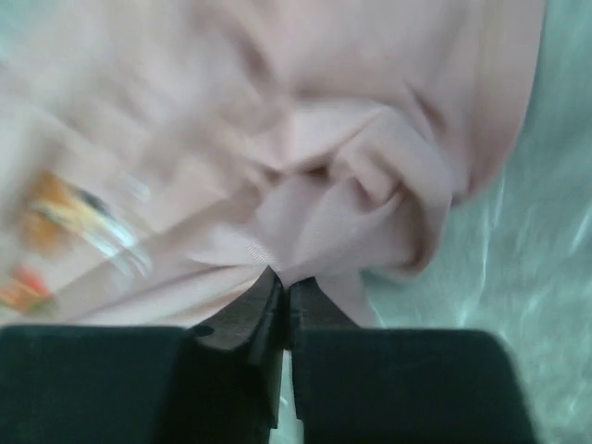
camera depth of pixel [554, 274] = 20.3 cm
pixel [535, 124] ↔ pixel [369, 297] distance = 13.9 cm
farther item, pixel [369, 297] vs pixel [308, 294] = Pixel [369, 297]
larger camera distance pixel [535, 124] or pixel [176, 92] = Pixel [176, 92]
camera-to-pixel [263, 284] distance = 11.0 cm
distance from camera to pixel [411, 75] = 20.5 cm
